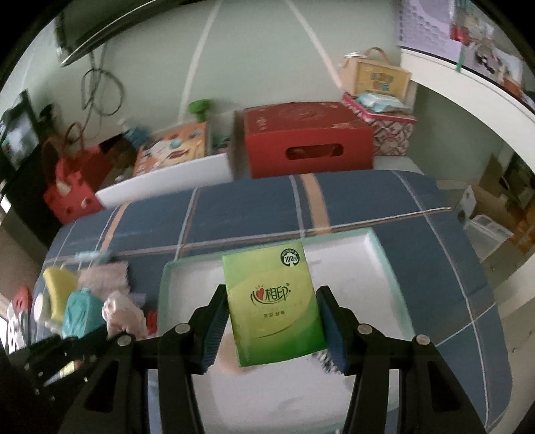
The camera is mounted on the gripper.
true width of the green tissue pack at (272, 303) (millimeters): 45
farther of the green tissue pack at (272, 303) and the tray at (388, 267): tray
